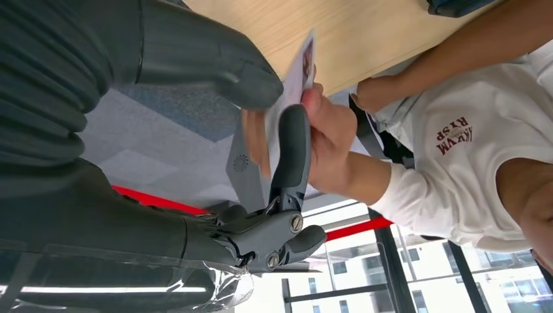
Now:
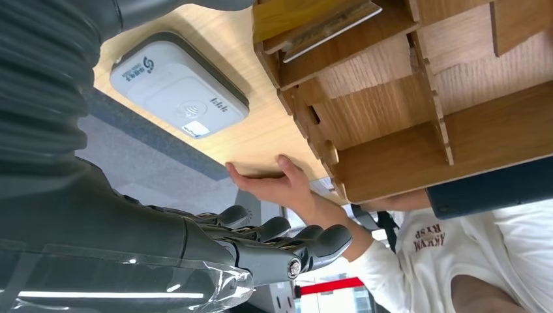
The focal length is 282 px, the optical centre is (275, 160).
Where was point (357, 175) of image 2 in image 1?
out of view
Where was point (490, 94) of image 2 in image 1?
out of view
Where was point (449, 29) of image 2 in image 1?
out of view
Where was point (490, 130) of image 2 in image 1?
out of view
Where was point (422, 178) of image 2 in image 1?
out of view
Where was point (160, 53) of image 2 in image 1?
out of view
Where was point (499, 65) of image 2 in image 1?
out of view
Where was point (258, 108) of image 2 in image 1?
out of view
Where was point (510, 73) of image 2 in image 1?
out of view
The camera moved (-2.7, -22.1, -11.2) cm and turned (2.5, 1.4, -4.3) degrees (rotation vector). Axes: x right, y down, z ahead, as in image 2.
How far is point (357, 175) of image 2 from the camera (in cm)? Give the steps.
Same point in image 1: out of view, so can't triangulate
Depth ≈ 28.6 cm
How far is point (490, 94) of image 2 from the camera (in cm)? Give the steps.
Same point in image 1: out of view, so can't triangulate
Depth ≈ 24.4 cm
